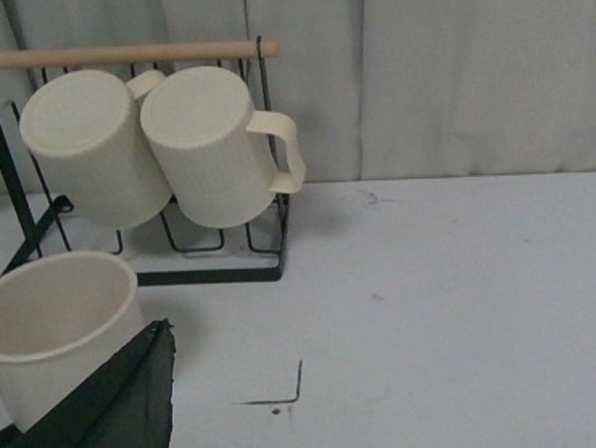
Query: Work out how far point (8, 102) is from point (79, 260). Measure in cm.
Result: 14.1
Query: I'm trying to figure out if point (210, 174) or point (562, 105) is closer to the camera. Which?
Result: point (210, 174)
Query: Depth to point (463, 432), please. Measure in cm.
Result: 39.4
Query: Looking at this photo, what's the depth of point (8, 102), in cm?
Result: 47.6
